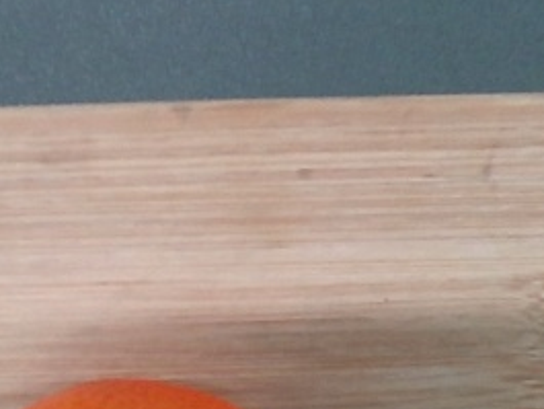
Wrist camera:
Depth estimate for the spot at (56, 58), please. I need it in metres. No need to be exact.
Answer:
0.16 m
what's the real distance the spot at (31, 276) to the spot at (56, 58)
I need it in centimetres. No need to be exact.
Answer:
5 cm
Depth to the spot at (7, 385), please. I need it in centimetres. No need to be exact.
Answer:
15 cm
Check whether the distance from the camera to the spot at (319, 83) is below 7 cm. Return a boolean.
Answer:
false
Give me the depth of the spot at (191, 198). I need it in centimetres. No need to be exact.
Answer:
16 cm
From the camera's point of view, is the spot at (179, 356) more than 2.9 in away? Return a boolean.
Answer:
true
